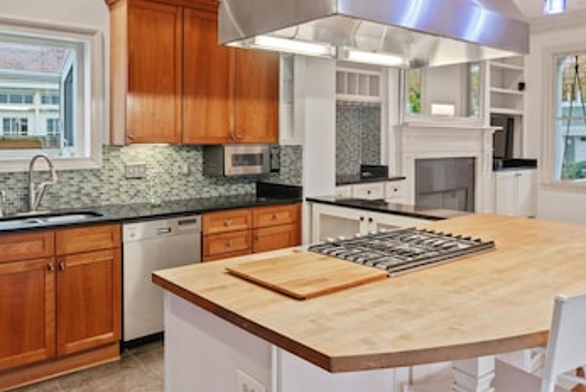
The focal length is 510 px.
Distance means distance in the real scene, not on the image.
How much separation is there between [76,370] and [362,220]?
6.86 feet

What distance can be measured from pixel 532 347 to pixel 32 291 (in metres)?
2.49

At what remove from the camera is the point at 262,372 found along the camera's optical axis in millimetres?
1497

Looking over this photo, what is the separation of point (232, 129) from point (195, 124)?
34cm

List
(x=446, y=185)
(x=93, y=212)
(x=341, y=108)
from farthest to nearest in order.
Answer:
(x=446, y=185) → (x=341, y=108) → (x=93, y=212)

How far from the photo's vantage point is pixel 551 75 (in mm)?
7608

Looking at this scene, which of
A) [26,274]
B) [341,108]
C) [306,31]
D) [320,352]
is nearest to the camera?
[320,352]

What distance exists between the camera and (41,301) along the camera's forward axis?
282 centimetres

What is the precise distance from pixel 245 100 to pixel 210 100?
0.33 m

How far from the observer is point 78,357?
120 inches

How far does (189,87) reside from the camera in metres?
3.65

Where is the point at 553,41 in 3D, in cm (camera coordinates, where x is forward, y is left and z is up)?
(749, -378, 228)

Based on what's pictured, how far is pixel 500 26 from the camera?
2.50 meters

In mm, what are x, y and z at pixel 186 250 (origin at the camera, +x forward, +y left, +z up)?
(3463, 733, -362)

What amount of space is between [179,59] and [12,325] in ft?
6.60

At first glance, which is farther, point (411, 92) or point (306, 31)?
point (411, 92)

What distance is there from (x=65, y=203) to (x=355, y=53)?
7.30ft

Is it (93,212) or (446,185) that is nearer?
(93,212)

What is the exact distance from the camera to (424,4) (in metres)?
2.07

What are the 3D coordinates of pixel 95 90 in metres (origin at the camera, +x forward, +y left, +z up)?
(3.49, 1.43, 0.76)

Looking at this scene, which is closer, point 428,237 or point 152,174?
point 428,237

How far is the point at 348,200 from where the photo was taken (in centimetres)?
401

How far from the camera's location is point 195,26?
3.62 m
